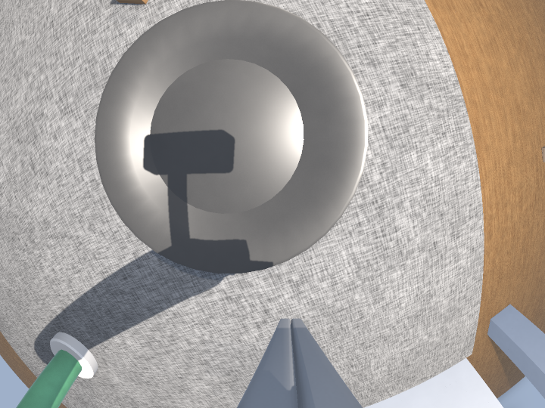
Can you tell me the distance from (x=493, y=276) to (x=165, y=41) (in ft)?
7.014

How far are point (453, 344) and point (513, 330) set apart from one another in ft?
6.563

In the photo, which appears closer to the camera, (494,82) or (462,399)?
(462,399)

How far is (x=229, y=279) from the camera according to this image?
239 mm

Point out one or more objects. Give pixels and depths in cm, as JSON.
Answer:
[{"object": "plate", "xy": [231, 137], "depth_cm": 20.2}]

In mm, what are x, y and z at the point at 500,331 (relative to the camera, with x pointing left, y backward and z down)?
(-1828, -1271, 1022)

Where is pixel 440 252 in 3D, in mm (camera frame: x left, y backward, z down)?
(-188, -238, 54)

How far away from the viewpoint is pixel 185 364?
0.272 metres

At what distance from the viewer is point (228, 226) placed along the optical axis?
8.56 inches

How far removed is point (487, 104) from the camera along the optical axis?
1.019 meters

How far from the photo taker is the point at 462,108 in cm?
19.9

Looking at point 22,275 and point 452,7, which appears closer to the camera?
point 22,275

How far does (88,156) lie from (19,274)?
261 mm

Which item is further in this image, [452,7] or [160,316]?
[452,7]

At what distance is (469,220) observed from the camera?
0.754ft

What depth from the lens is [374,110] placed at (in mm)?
202

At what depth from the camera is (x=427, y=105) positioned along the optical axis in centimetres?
20.0

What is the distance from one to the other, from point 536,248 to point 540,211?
1.092 feet
